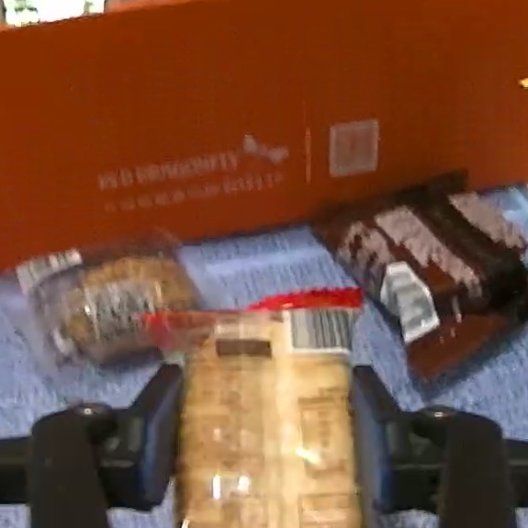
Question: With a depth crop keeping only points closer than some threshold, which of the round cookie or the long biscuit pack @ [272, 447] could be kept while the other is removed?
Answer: The long biscuit pack

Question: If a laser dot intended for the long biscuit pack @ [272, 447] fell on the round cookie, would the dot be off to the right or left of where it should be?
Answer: Left

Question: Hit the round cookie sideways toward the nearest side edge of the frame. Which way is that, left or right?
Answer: Left

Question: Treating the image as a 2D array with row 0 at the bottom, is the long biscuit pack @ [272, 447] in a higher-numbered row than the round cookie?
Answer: No

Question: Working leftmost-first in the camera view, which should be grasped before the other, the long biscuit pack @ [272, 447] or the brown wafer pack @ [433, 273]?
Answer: The long biscuit pack

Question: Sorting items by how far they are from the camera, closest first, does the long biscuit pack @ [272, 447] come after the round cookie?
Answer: No

